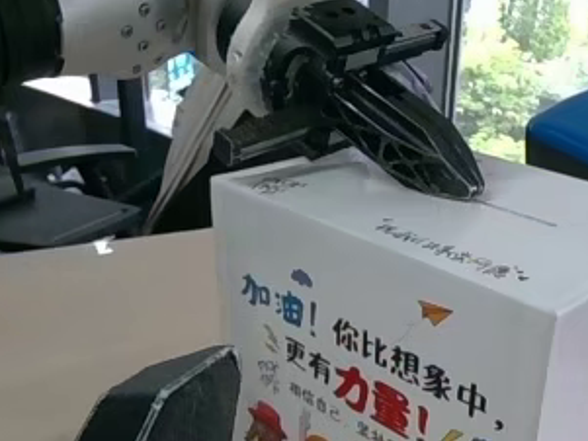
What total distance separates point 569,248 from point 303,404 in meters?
0.120

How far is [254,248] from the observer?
30.5 centimetres

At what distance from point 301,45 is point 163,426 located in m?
0.253

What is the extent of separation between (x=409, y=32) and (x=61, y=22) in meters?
0.138

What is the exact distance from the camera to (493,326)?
0.218 metres

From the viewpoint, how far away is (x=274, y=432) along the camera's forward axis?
320 millimetres

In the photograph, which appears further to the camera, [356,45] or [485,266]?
[356,45]

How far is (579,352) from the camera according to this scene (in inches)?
8.39

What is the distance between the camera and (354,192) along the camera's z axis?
0.296 metres

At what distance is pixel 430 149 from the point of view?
0.952 ft

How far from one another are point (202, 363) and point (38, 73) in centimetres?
26.7

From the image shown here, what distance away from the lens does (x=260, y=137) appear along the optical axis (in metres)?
0.307

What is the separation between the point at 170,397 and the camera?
0.079m

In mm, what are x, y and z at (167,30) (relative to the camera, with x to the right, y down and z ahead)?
(-55, -82, 358)

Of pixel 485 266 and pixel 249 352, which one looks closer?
pixel 485 266

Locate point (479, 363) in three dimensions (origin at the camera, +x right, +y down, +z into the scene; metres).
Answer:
(0.055, 0.043, 0.224)

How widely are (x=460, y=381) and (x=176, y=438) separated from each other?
6.61 inches

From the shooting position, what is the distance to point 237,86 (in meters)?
0.336

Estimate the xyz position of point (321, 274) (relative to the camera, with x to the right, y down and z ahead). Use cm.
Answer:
(1.0, 2.0, 27.7)

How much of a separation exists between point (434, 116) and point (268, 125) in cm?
6.4
